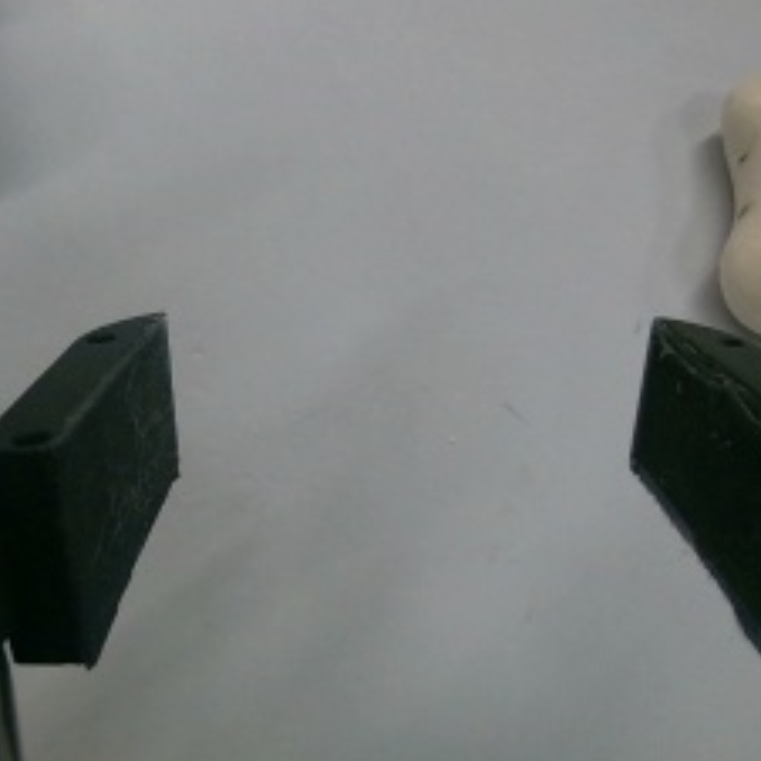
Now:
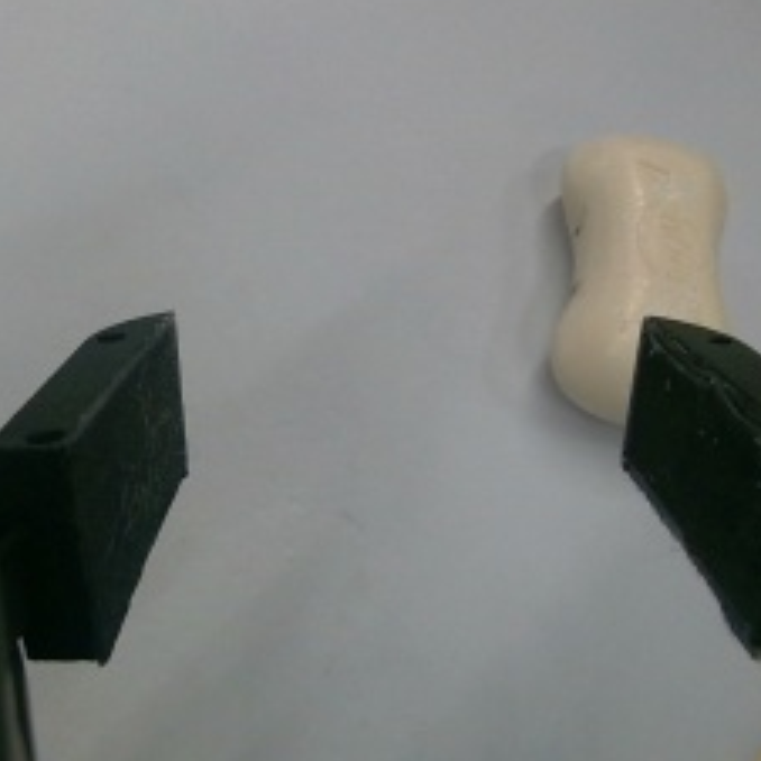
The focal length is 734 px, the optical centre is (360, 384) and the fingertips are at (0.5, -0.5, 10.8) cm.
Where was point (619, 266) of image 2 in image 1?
out of view
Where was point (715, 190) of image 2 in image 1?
out of view
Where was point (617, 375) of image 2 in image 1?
out of view
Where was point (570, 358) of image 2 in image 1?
[739, 276]
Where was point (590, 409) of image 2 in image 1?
[757, 327]
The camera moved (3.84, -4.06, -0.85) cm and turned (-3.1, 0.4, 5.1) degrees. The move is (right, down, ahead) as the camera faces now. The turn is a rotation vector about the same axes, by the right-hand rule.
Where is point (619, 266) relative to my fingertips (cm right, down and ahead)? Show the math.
Match in image 1: out of view, so can't triangulate
Estimated depth ≈ 19.6 cm
Right of the camera = (x − centre x) × depth / focal length = (619 − 360) × 19.6 / 734 = 6.9 cm
Down from the camera = (y − centre y) × depth / focal length = (266 − 384) × 19.6 / 734 = -3.2 cm
From the fingertips = (right, down, depth) − fingertips = (6.9, -3.2, 19.6) − (0.5, -0.5, 10.8) = (6.4, -2.7, 8.8) cm
Would closing now pinch that exact spot? no
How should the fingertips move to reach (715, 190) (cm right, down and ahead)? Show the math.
Match in image 1: out of view, so can't triangulate
Estimated depth ≈ 21.1 cm
Right of the camera = (x − centre x) × depth / focal length = (715 − 360) × 21.1 / 734 = 10.2 cm
Down from the camera = (y − centre y) × depth / focal length = (190 − 384) × 21.1 / 734 = -5.6 cm
From the fingertips = (right, down, depth) − fingertips = (10.2, -5.6, 21.1) − (0.5, -0.5, 10.8) = (9.7, -5.1, 10.3) cm
Would closing now pinch that exact spot? no
